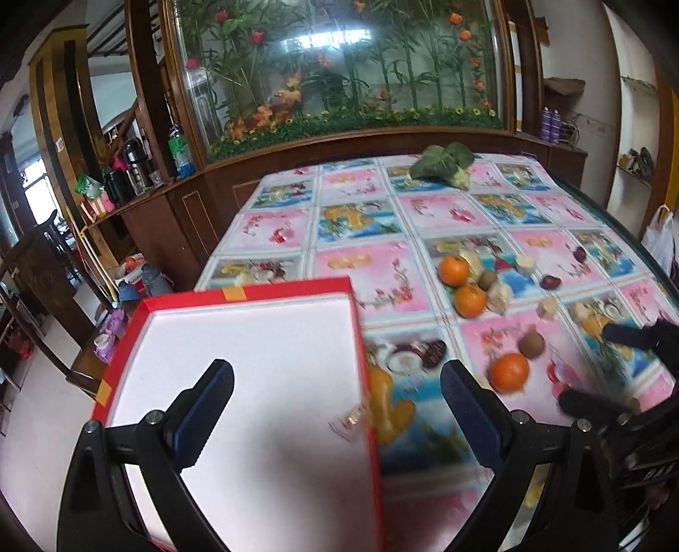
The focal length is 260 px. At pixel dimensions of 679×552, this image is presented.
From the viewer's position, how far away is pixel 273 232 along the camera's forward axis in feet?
1.350

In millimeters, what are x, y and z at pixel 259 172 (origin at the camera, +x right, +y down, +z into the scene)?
(-407, -601, 1235)

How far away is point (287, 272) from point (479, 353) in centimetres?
23.9

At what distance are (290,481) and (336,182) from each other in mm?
532

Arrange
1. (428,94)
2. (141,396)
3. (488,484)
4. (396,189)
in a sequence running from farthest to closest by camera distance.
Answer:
1. (428,94)
2. (396,189)
3. (141,396)
4. (488,484)

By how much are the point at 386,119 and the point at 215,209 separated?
1.073 m

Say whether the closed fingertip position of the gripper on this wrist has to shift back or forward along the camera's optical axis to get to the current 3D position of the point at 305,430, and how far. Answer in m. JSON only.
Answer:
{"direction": "forward", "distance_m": 0.041}

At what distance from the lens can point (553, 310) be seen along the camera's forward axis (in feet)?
0.652

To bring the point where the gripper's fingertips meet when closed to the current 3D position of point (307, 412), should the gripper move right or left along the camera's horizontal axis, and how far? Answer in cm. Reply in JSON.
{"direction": "left", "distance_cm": 2.2}

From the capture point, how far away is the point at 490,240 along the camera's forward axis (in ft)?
1.039

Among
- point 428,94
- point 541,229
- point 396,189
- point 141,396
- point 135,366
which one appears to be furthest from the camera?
point 428,94

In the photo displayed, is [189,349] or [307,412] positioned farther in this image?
[189,349]

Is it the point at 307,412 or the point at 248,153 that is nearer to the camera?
the point at 307,412

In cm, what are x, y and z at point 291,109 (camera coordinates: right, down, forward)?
(-23.0, -89.7, 109.2)

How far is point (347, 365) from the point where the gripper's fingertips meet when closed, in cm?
8.8

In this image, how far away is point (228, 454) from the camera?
0.509 ft

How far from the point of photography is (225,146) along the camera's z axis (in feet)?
3.900

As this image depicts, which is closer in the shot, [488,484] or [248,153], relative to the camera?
[488,484]

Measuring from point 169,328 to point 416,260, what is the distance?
1.009ft

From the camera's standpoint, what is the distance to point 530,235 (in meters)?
0.313

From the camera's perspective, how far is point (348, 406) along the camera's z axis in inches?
7.23

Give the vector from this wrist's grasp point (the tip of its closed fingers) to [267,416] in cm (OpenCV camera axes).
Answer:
(-5.4, 6.5, 5.0)

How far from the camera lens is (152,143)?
40.57 inches

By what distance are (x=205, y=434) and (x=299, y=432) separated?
111 millimetres

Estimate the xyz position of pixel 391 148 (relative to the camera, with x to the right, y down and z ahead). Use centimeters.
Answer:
(27.7, -70.2, 117.4)

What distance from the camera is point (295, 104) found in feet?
3.524

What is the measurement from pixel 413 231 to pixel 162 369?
36.0 centimetres
